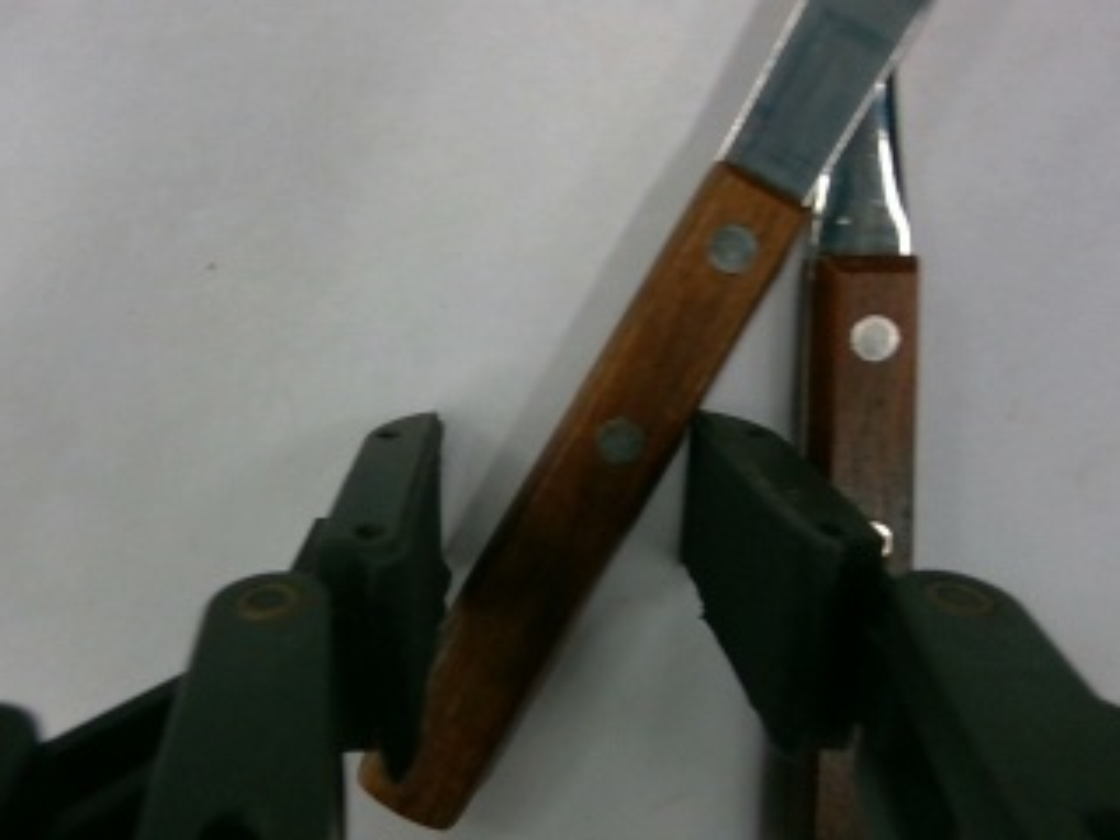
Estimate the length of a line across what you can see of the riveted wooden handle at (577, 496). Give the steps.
Physical size ≈ 1.5 cm
Edges: (532, 469), (628, 526)
Size in the image = √((628 − 532)² + (526 − 469)²) = 112 px
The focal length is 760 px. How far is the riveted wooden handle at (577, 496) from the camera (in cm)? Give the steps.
Depth = focal length × physical size / size in the image = 760 × 1.5 / 112 = 10.2 cm
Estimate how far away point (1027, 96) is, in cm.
10.1
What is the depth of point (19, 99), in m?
0.105
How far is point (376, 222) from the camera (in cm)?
10.6
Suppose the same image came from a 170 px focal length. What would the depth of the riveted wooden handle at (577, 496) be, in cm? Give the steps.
Depth = focal length × physical size / size in the image = 170 × 1.5 / 112 = 2.3 cm
